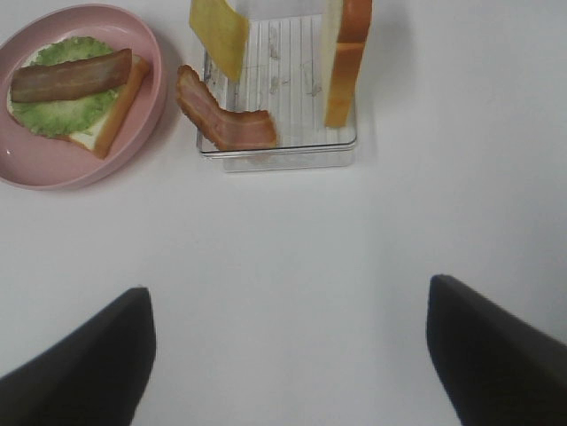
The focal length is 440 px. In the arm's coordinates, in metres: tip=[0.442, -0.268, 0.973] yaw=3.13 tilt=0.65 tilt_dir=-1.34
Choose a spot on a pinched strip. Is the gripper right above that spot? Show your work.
Pinched strip: pixel (73, 80)
Where the gripper would land: (330, 314)
Error right in the picture ≈ -0.243 m
Error up in the picture ≈ 0.220 m
Picture right, in the arm's axes = (cos(yaw), sin(yaw)) = (cos(3.13), sin(3.13)) = (-1.000, 0.012)
Picture up, in the arm's axes = (-sin(yaw), cos(yaw)) = (-0.012, -1.000)
Move = error right * picture right + error up * picture up = -0.243 * (-1.000, 0.012) + 0.220 * (-0.012, -1.000) = (0.240, -0.223) m
Goal = tip + move = (0.442, -0.268) + (0.240, -0.223) = (0.682, -0.491) m
Distance to move = sqrt(0.240^2 + (-0.223)^2) = 0.328 m
Lined up (within 0.02 m)? 0.328 >= 0.02, so no
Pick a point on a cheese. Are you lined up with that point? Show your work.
Cheese: pixel (219, 27)
Where the gripper would land: (330, 314)
Error right in the picture ≈ -0.095 m
Error up in the picture ≈ 0.255 m
Picture right, in the arm's axes = (cos(yaw), sin(yaw)) = (cos(3.13), sin(3.13)) = (-1.000, 0.012)
Picture up, in the arm's axes = (-sin(yaw), cos(yaw)) = (-0.012, -1.000)
Move = error right * picture right + error up * picture up = -0.095 * (-1.000, 0.012) + 0.255 * (-0.012, -1.000) = (0.092, -0.256) m
Goal = tip + move = (0.442, -0.268) + (0.092, -0.256) = (0.534, -0.524) m
Distance to move = sqrt(0.092^2 + (-0.256)^2) = 0.272 m
Lined up (within 0.02 m)? 0.272 >= 0.02, so no
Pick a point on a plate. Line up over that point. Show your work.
Plate: pixel (34, 161)
Where the gripper would land: (330, 314)
Error right in the picture ≈ -0.288 m
Error up in the picture ≈ 0.146 m
Picture right, in the arm's axes = (cos(yaw), sin(yaw)) = (cos(3.13), sin(3.13)) = (-1.000, 0.012)
Picture up, in the arm's axes = (-sin(yaw), cos(yaw)) = (-0.012, -1.000)
Move = error right * picture right + error up * picture up = -0.288 * (-1.000, 0.012) + 0.146 * (-0.012, -1.000) = (0.286, -0.149) m
Goal = tip + move = (0.442, -0.268) + (0.286, -0.149) = (0.728, -0.417) m
Distance to move = sqrt(0.286^2 + (-0.149)^2) = 0.322 m
Lined up to begin with (within 0.02 m)? 0.322 >= 0.02, so no
